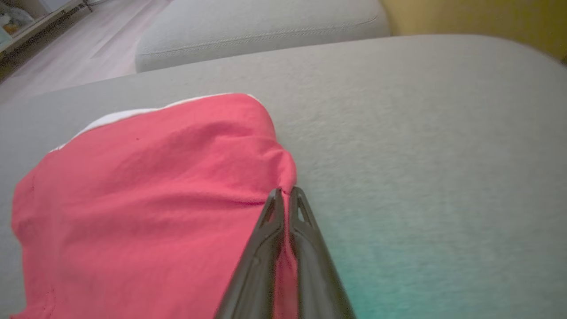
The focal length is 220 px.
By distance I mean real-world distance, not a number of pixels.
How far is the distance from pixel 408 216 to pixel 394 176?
0.097 feet

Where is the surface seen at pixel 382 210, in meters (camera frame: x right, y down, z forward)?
(0.062, 0.021, 0.136)

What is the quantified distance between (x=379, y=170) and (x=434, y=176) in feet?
0.12

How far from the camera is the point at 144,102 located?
0.23 m

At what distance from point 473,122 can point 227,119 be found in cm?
19.1

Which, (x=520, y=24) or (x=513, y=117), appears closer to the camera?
(x=513, y=117)

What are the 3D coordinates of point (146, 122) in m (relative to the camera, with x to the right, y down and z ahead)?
(-0.096, -0.038, 0.152)

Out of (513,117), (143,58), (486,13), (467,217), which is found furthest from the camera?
(143,58)

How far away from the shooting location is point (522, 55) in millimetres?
246

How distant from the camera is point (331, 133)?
17.6 centimetres

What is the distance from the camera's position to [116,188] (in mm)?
123

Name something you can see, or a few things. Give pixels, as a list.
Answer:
- red fabric (154,199)

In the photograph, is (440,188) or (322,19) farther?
(322,19)

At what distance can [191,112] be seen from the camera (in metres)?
0.15

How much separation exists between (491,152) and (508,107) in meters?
0.07

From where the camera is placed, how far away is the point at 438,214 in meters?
0.13

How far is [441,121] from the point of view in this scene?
173 mm

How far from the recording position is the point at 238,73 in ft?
0.83
